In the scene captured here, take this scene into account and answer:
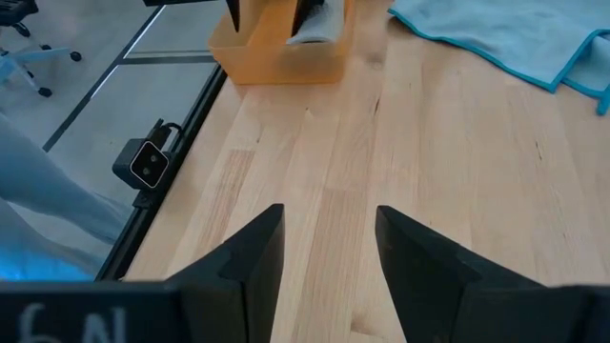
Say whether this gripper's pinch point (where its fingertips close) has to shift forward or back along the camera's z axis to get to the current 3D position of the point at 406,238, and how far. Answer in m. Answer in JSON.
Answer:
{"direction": "back", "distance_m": 0.029}

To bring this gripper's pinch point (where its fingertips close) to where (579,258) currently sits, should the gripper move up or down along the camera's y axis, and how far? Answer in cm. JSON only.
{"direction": "down", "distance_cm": 5.0}

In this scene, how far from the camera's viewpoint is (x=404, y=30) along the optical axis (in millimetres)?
457

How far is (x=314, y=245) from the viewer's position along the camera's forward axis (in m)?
0.29

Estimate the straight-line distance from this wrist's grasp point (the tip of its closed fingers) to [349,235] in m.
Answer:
0.19

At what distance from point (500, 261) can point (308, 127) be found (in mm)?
242

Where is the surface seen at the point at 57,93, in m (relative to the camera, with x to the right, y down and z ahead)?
(-1.621, -0.516, 2.000)

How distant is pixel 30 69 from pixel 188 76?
1.37 m

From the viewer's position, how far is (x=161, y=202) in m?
0.36

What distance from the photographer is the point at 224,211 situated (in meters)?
0.33

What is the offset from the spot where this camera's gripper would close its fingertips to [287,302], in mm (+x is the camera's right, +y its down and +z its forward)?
(-26, 93, 157)

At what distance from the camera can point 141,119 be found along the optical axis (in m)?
1.70

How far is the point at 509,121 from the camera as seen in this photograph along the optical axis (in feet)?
1.08

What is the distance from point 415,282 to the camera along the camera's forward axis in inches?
2.99

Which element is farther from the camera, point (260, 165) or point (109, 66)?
point (109, 66)

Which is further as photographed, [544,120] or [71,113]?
[71,113]

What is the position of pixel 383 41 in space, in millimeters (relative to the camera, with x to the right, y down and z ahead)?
(115, -193, 452)

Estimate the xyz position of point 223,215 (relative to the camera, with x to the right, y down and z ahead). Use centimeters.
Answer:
(-8.7, 4.6, 33.0)

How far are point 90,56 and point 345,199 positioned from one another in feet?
8.63

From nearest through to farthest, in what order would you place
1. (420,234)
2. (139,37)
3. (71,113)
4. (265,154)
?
(420,234) < (265,154) < (71,113) < (139,37)

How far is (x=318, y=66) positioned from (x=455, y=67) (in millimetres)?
175

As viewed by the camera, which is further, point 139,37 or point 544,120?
point 139,37

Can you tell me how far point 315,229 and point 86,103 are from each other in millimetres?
2159

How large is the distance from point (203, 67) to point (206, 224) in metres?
1.79

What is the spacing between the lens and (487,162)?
0.31m

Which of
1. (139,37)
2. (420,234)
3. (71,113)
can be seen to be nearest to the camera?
(420,234)

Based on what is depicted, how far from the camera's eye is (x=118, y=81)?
197.6 centimetres
